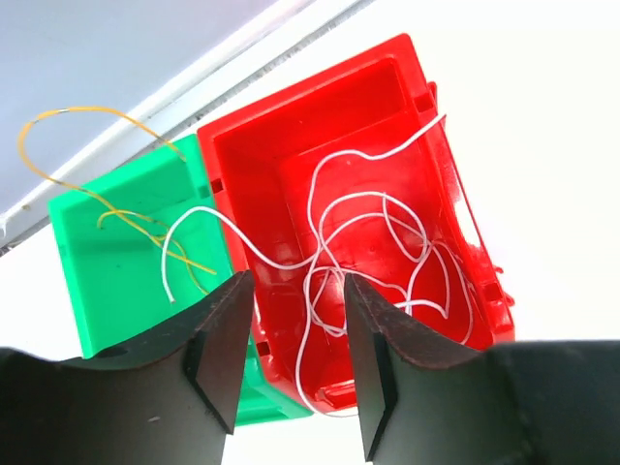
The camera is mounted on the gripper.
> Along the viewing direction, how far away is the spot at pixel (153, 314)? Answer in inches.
11.2
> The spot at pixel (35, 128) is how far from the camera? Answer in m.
0.301
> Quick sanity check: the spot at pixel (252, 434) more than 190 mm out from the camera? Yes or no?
yes
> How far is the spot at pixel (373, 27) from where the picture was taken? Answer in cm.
25.3
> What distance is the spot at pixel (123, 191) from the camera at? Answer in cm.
23.1
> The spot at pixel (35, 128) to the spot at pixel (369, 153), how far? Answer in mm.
267
